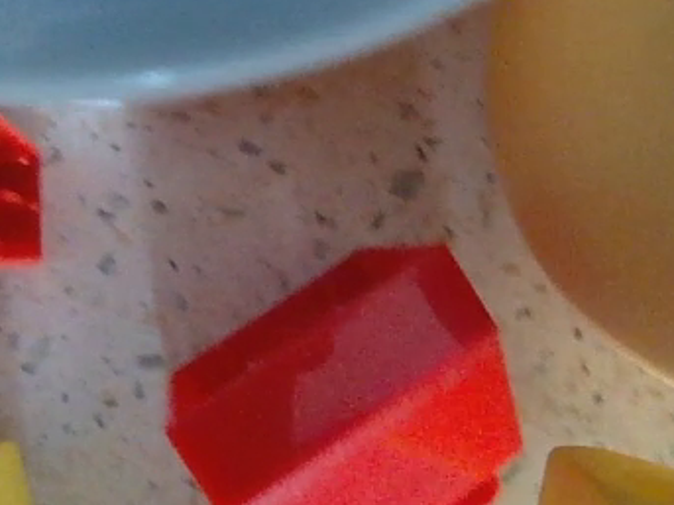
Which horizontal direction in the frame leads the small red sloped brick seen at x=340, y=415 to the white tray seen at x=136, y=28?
left
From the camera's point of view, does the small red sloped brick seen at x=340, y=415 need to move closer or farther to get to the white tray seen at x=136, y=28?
closer
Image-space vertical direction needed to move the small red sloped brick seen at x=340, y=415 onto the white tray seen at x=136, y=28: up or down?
up
